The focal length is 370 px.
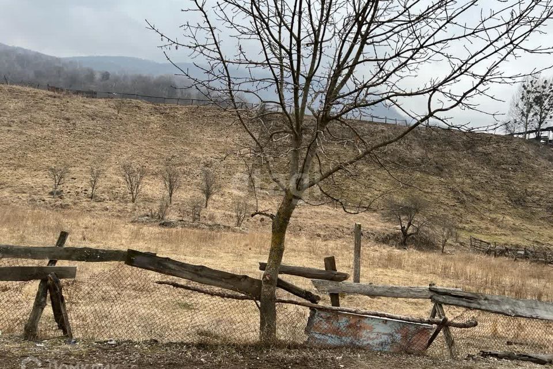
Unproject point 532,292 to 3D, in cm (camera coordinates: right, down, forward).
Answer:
(789, 333, 1155)

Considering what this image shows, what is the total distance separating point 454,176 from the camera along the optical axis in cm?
5141

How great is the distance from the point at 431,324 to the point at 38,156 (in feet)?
139

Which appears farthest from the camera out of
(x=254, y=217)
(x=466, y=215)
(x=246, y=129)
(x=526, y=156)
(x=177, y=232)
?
(x=526, y=156)

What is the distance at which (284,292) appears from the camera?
9.59 meters

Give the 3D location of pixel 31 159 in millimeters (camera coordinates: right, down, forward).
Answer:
(-24277, -2482, 37125)

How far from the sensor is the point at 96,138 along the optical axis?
45562 mm

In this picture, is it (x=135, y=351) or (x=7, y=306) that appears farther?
(x=7, y=306)

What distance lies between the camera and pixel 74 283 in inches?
317

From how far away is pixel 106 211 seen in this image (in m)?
25.2

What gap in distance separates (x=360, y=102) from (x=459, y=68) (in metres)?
1.14

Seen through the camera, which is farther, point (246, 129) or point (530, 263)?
point (530, 263)

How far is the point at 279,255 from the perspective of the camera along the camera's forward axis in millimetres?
5031

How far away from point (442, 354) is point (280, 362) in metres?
2.90

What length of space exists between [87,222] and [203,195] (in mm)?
15058

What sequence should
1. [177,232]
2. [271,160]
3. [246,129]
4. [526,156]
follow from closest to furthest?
[246,129] < [271,160] < [177,232] < [526,156]

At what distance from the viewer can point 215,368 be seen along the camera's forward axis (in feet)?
13.9

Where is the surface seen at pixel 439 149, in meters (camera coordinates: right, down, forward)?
(25.23, -5.47, 57.91)

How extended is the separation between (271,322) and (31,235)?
39.2 feet

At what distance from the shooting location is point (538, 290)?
483 inches

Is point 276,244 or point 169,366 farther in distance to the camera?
point 276,244

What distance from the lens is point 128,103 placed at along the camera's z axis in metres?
57.0

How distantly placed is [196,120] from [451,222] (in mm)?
36978
